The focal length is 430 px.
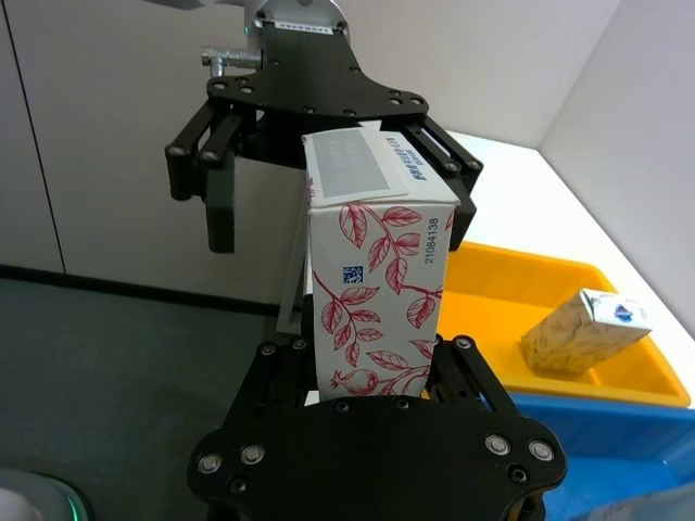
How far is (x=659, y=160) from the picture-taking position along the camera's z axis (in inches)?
23.41

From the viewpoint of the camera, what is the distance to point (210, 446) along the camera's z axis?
11.3 cm

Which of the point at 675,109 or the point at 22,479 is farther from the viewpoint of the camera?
the point at 22,479

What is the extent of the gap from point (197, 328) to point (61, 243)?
0.401 meters

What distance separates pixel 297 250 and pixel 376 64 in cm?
47.3

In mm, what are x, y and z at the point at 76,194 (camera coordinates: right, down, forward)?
(-633, -148, 981)

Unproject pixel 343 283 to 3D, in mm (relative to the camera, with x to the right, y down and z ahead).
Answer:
(-2, 7, 114)

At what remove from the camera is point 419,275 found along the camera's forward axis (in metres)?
0.115

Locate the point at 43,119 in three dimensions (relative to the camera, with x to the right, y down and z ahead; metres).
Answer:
(-0.623, -0.283, 0.861)

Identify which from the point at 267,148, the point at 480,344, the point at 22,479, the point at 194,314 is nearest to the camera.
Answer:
the point at 267,148

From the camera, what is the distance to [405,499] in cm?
9.8

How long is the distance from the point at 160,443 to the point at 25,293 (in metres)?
0.602

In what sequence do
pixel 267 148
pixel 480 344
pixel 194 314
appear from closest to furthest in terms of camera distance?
pixel 267 148, pixel 480 344, pixel 194 314

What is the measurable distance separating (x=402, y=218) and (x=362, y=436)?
0.058 metres

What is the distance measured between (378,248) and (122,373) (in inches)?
43.35

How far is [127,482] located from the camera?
0.845 meters

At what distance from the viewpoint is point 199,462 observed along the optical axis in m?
0.109

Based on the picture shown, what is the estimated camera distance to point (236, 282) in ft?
3.843

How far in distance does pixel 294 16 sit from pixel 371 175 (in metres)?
0.155

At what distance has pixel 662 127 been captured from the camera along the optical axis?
593 mm

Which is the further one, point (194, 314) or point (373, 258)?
point (194, 314)

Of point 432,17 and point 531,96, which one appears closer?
point 432,17

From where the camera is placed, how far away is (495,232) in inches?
23.90
